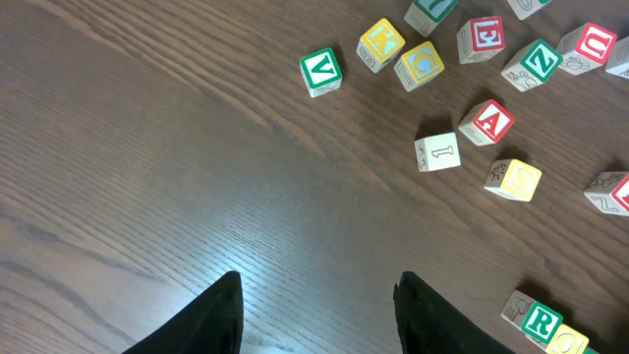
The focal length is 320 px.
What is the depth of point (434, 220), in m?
0.312
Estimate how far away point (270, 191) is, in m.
0.311
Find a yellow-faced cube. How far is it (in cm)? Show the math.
Location: (514, 176)
Endpoints: (505, 198), (520, 161)
Size in pixels = √((520 - 505)² + (198 - 161)²) = 40 px
True size ≈ 3.5 cm
Depth = focal length × true size / size in pixels = 320 × 3.5 / 40 = 28.0 cm
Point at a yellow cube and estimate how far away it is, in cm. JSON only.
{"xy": [564, 340], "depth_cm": 28.2}
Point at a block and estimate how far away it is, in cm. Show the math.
Location: (380, 43)
Endpoints: (362, 60), (395, 31)
Size in pixels = √((395 - 362)² + (60 - 31)²) = 44 px
True size ≈ 3.9 cm
Depth = focal length × true size / size in pixels = 320 × 3.9 / 44 = 28.4 cm
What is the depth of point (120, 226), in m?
0.311
